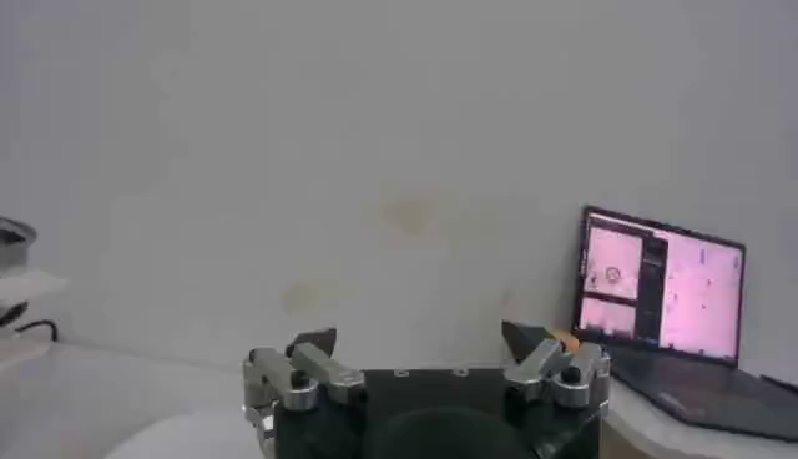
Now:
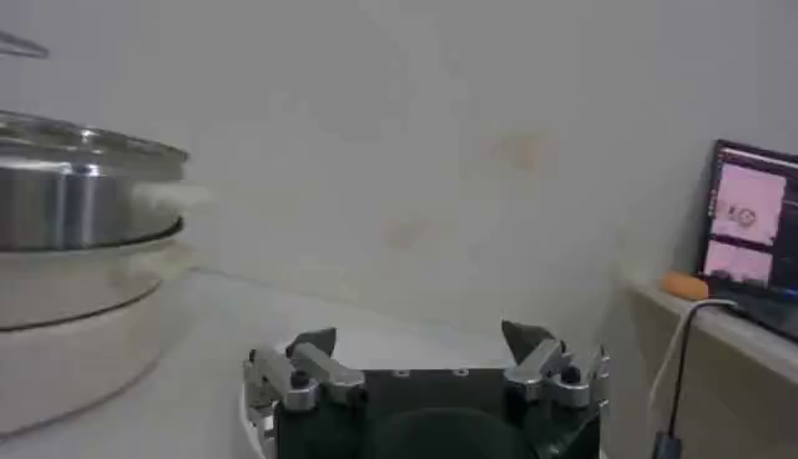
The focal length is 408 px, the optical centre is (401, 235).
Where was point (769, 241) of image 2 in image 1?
[633, 296]
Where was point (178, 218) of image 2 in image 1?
[18, 305]
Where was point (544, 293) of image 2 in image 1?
[437, 352]
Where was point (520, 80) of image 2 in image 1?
[408, 149]
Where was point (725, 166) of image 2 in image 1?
[592, 229]
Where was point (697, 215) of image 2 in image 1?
[571, 274]
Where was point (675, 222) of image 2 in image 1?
[554, 280]
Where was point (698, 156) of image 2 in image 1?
[569, 219]
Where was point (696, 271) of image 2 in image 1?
[573, 326]
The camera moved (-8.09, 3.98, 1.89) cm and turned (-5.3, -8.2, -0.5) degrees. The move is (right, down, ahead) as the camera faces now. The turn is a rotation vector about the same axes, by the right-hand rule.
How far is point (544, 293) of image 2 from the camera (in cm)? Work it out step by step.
In image 1: (437, 352)
Lens distortion: small
Without the rotation = (437, 352) rotated by (5.3, 8.2, 0.5) degrees = (495, 315)
Parallax in x = 495 - 544 = -49 px
Pixels from centre = 495 - 401 = 94 px
Depth = (focal length * move right - pixels from centre * move ahead) / parallax = (408 * (-8.09) - 94 * 1.89) / (-49) = (-3300.72 - 177.66) / (-49) = -3478.38 / (-49) = 71.0 cm
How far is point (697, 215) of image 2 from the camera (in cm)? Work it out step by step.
In image 1: (571, 274)
Lens distortion: small
Without the rotation = (571, 274) rotated by (5.3, 8.2, 0.5) degrees = (643, 239)
Parallax in x = 643 - 697 = -54 px
Pixels from centre = 643 - 401 = 242 px
Depth = (focal length * move right - pixels from centre * move ahead) / parallax = (408 * (-8.09) - 242 * 1.89) / (-54) = (-3300.72 - 457.38) / (-54) = -3758.1 / (-54) = 69.6 cm
